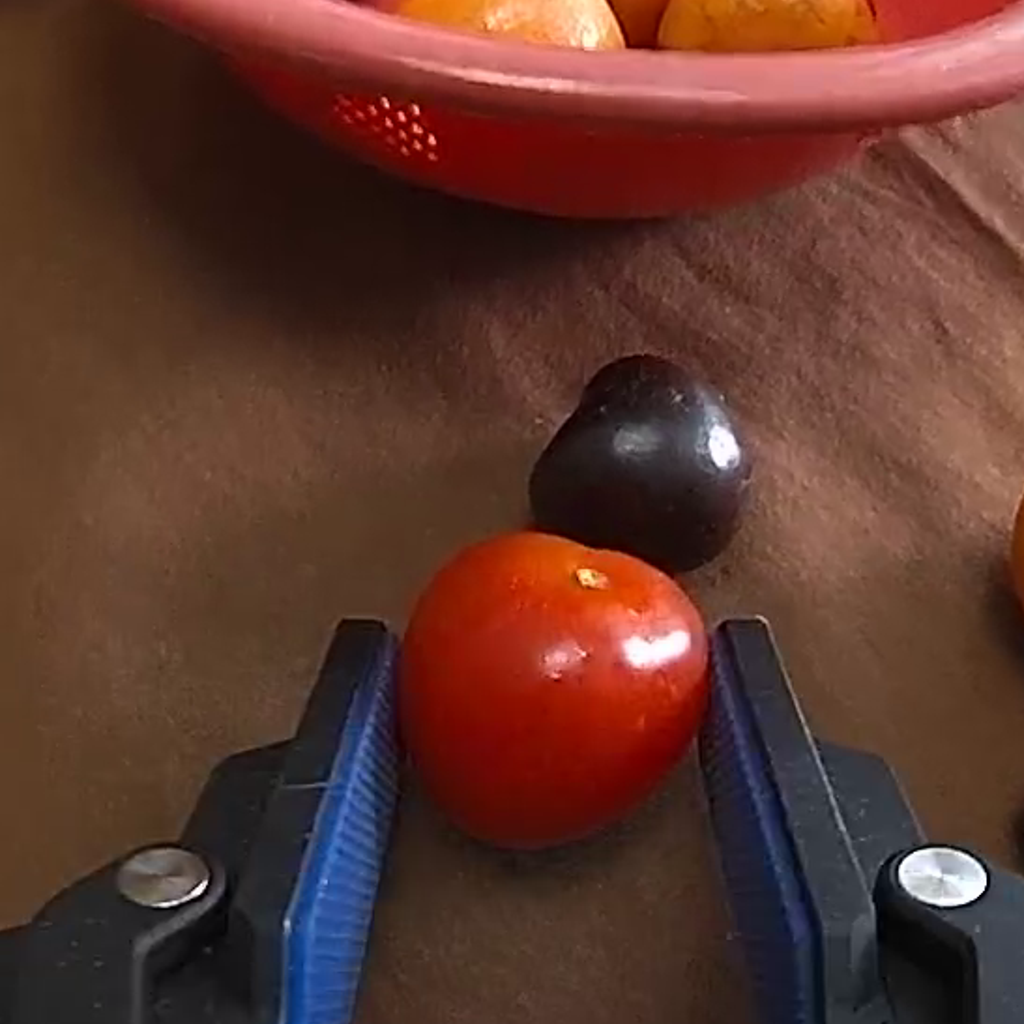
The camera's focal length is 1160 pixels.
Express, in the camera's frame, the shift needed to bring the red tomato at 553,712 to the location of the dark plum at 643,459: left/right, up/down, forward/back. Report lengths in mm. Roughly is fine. right by 11 / up by 21 / forward by 35
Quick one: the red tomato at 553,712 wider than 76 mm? No
